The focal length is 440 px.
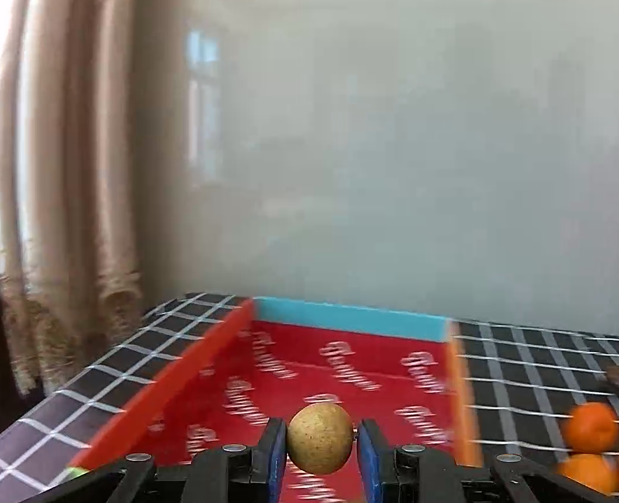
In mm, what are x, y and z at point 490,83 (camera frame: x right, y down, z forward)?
(218, -216, 481)

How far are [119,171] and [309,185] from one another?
254 mm

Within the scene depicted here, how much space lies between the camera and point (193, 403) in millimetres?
266

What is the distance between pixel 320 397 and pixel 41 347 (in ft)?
1.356

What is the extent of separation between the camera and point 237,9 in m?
0.539

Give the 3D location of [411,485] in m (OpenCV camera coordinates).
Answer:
(0.023, 0.053, 0.087)

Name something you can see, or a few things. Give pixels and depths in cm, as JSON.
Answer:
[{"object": "curtain", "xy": [66, 155], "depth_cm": 51.1}, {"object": "open box", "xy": [206, 347], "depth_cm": 28.9}, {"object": "small tan round fruit", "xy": [320, 439], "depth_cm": 11.7}]

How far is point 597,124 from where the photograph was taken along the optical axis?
1.481ft

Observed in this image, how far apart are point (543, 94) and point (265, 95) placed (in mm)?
355

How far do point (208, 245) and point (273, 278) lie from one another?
0.347ft

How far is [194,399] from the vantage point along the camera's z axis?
26.8 centimetres

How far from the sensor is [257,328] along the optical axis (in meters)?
0.374

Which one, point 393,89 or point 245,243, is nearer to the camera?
point 393,89

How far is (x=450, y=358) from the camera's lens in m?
0.296

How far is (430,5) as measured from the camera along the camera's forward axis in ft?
1.572

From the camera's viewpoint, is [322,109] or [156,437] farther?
[322,109]

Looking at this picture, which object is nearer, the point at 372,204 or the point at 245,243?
the point at 372,204

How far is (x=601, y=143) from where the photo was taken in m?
0.454
